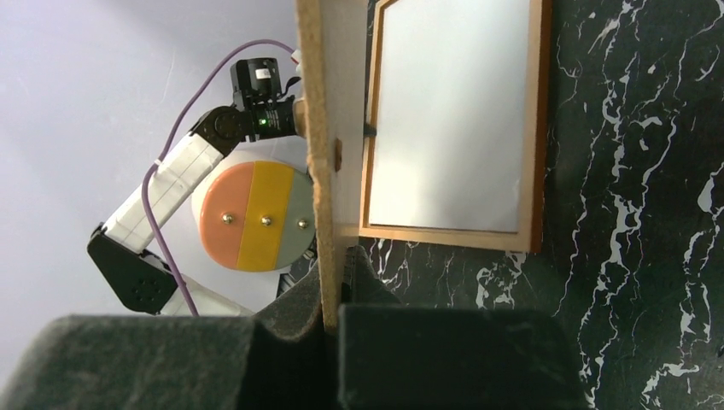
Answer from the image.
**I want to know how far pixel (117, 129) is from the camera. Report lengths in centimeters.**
72.5 centimeters.

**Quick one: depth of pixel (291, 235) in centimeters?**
76.8 centimeters.

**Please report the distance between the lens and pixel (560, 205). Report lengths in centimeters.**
38.4 centimeters.

